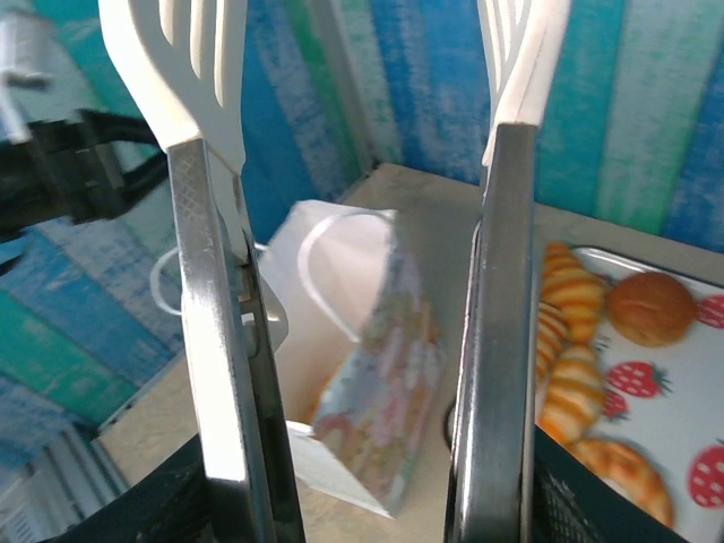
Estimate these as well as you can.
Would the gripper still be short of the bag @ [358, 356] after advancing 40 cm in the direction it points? No.
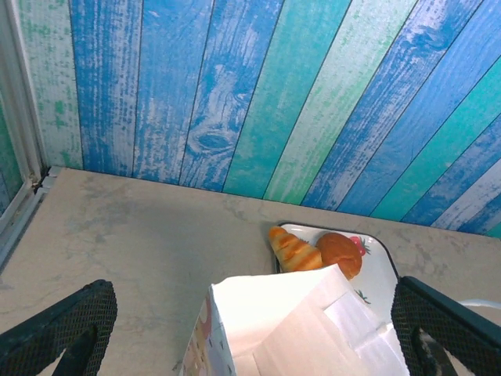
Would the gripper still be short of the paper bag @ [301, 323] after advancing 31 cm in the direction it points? No.
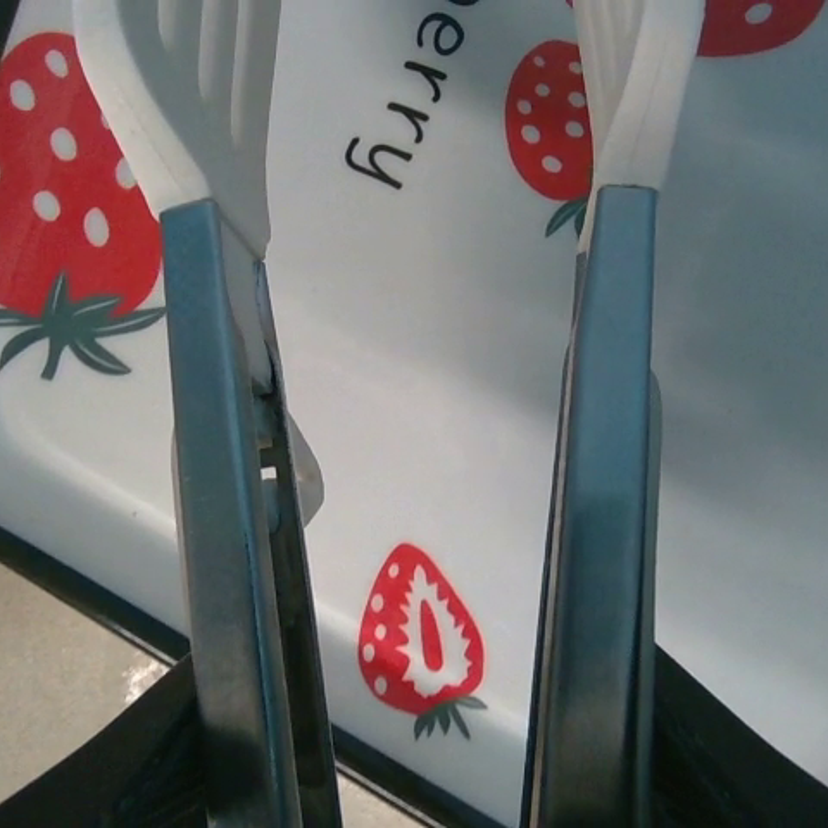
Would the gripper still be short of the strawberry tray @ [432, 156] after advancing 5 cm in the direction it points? Yes.
